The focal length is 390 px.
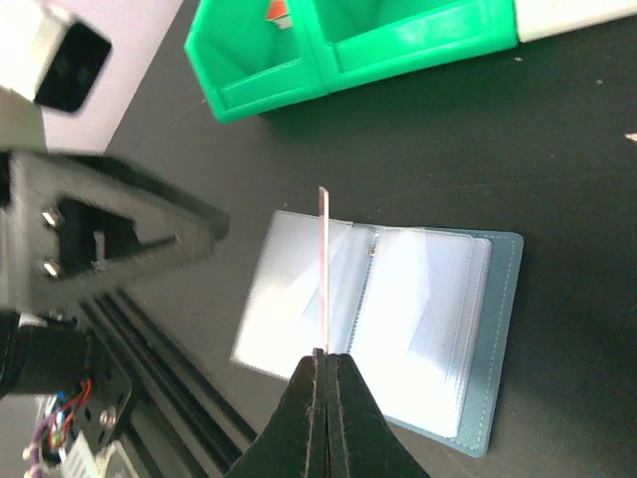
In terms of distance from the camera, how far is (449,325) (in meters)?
0.19

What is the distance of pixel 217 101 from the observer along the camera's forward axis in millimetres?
329

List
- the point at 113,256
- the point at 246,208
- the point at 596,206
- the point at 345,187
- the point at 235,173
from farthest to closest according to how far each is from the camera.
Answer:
the point at 235,173
the point at 246,208
the point at 345,187
the point at 113,256
the point at 596,206

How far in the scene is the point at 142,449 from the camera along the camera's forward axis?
30.7 centimetres

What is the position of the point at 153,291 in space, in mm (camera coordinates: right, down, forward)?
(-154, 49, 372)

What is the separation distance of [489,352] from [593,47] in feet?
0.55

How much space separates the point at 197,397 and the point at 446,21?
11.75 inches

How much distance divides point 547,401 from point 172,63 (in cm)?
55.6

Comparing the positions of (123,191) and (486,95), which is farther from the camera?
(486,95)

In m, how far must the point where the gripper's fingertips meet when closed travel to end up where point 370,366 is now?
0.12

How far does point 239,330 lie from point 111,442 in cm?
15.8

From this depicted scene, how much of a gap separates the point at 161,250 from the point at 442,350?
13.9 cm

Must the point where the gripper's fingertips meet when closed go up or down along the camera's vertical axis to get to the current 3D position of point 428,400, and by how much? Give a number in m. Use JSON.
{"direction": "down", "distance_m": 0.044}

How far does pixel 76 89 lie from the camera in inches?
7.28

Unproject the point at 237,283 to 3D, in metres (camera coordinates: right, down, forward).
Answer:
(-0.060, 0.034, 0.305)

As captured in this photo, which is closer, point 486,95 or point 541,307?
point 541,307

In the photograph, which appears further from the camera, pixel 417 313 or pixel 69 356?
pixel 69 356

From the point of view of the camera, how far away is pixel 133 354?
0.35 meters

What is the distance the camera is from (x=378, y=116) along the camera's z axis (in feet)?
0.90

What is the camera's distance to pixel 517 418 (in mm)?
169

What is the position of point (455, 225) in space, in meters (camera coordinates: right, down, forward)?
(0.078, -0.008, 0.214)

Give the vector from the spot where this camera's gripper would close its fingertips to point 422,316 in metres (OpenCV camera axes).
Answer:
(0.053, 0.006, 0.105)

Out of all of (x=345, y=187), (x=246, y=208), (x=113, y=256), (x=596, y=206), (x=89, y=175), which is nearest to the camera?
(x=89, y=175)

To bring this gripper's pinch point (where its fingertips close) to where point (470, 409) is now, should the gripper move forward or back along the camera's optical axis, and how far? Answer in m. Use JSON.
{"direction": "forward", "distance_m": 0.079}

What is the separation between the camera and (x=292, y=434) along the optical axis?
61mm

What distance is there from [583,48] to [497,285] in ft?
0.45

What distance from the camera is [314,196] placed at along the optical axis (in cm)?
28.5
